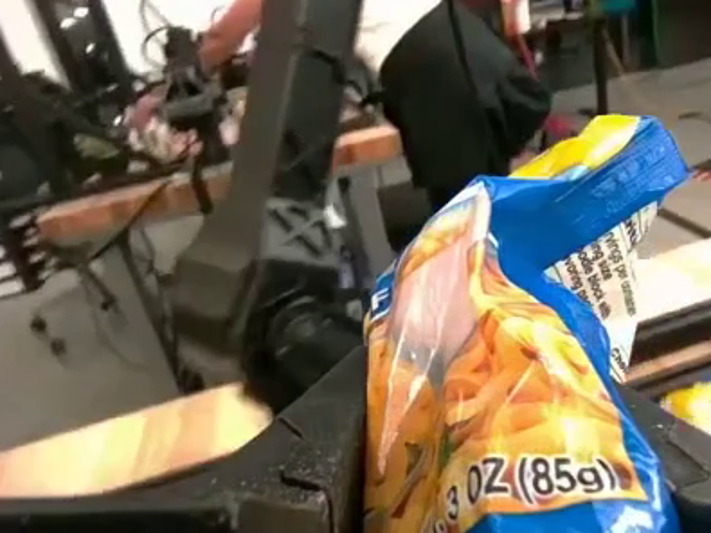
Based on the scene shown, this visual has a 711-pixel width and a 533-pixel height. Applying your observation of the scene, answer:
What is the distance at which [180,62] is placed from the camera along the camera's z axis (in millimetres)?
1151

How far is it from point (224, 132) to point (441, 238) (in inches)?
50.04

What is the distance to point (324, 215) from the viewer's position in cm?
28.8

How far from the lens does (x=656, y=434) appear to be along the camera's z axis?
0.068 metres

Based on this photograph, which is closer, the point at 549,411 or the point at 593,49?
the point at 549,411

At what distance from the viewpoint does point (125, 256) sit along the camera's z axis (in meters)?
1.362

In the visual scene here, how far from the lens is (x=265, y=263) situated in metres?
0.258

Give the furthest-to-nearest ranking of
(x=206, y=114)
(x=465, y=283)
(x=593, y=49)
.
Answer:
(x=593, y=49)
(x=206, y=114)
(x=465, y=283)

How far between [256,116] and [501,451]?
0.830ft

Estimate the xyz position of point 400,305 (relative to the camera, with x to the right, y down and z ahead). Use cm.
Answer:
(0.7, 0.6, 9.2)

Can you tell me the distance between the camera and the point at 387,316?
0.096 meters

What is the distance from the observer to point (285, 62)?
0.279 m

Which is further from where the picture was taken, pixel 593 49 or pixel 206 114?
pixel 593 49

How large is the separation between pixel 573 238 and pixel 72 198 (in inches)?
56.18

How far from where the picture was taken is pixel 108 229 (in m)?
1.295

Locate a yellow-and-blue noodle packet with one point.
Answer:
[513, 409]

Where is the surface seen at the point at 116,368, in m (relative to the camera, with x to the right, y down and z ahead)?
(-0.869, 0.374, 2.239)

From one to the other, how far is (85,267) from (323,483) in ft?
4.838
